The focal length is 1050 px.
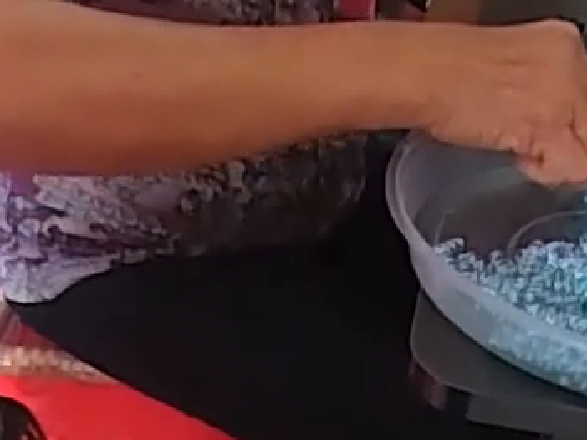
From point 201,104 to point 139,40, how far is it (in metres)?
0.040

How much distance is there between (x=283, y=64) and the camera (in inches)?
19.56

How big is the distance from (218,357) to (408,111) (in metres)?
0.337

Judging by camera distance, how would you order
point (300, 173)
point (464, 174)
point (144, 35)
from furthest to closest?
point (300, 173) > point (464, 174) > point (144, 35)

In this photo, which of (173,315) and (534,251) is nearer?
(534,251)

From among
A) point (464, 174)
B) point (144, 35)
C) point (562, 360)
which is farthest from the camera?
point (464, 174)

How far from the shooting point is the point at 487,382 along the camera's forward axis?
0.434 m

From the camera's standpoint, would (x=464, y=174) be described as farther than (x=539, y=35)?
Yes

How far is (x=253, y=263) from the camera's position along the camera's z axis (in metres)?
0.789

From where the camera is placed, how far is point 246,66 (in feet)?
1.612

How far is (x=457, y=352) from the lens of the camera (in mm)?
456

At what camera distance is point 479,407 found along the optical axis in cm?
43.4

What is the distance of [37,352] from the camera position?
855mm

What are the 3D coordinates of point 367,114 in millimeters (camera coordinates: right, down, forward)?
(36, -52, 515)

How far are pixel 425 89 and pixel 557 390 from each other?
6.46 inches

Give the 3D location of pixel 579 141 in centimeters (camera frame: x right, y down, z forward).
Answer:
(14.0, -3.9, 50.9)

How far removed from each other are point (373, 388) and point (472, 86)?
0.323 meters

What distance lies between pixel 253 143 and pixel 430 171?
0.124 metres

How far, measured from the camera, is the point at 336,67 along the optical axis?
50.2 cm

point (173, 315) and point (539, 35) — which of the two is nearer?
point (539, 35)

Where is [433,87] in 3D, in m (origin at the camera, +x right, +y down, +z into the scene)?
(0.069, -0.065, 0.512)

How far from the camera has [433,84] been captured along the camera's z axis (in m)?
0.511

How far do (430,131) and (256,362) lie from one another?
0.318 m
